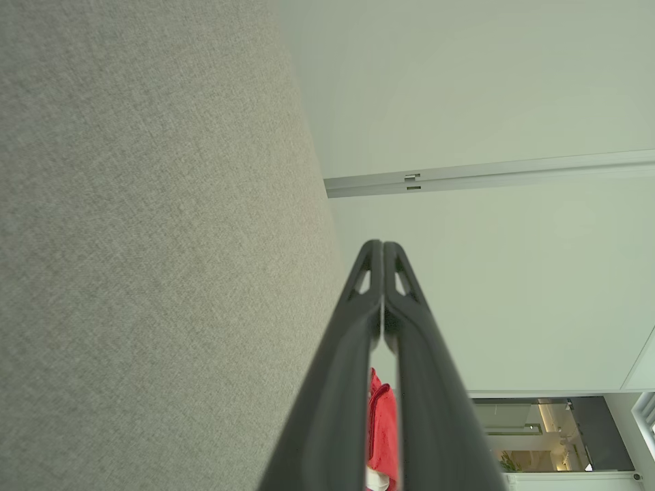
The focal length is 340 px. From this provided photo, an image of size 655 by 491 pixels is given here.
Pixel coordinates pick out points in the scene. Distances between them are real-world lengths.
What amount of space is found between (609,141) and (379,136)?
0.489 metres

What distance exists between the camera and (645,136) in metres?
0.601

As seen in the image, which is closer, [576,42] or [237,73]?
[237,73]

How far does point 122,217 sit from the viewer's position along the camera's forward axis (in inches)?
6.37

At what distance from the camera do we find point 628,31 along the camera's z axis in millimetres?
499

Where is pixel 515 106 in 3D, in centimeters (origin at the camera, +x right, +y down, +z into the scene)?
(37.7, -27.9, 61.7)

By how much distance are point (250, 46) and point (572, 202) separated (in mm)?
797

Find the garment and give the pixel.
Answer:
(382,430)

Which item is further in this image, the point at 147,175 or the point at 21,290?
the point at 147,175

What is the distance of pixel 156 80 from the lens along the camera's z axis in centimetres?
17.8

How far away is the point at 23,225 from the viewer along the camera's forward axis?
0.414 feet

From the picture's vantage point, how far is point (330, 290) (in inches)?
17.13

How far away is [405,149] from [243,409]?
62.0 cm

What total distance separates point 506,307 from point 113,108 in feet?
3.550

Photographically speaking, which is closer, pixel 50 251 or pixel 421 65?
pixel 50 251

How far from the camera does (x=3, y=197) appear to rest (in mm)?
120

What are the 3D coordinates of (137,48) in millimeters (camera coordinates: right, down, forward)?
(-92, -96, 167)

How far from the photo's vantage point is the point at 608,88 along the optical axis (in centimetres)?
56.0
